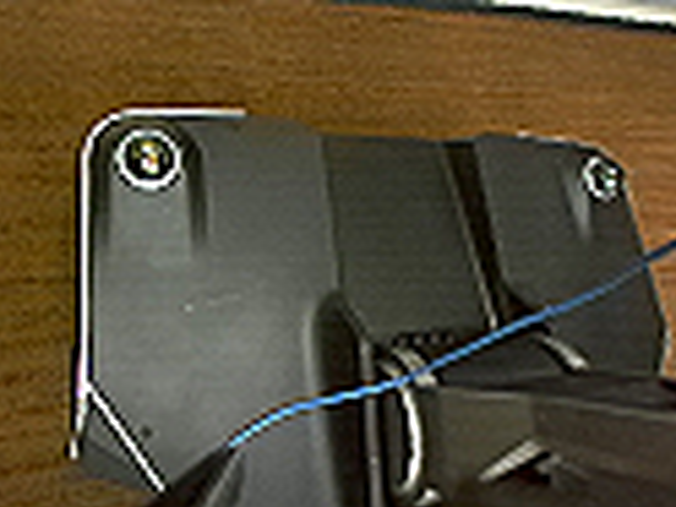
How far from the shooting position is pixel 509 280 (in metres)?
0.556

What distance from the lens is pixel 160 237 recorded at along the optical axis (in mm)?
435

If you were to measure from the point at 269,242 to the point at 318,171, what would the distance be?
9.4cm

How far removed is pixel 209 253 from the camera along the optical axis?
44.6cm

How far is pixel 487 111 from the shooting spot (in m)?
0.752

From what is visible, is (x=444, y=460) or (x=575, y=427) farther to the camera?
(x=444, y=460)

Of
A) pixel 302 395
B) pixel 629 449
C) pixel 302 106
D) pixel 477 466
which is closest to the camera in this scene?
pixel 629 449

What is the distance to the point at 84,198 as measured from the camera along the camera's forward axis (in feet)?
1.369

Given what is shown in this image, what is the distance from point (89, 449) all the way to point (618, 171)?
67.6 cm

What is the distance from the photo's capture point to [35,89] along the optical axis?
681 millimetres

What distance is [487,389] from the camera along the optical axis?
14.04 inches

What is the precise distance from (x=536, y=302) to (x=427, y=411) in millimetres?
251

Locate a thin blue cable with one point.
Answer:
(564, 308)

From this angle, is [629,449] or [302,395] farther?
[302,395]

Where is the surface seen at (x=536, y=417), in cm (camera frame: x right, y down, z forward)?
(12.3, 10.2, 31.5)

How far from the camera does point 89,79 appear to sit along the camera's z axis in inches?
28.07

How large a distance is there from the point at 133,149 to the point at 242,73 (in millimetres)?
372

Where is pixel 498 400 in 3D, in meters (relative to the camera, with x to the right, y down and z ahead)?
(0.107, 0.098, 0.336)
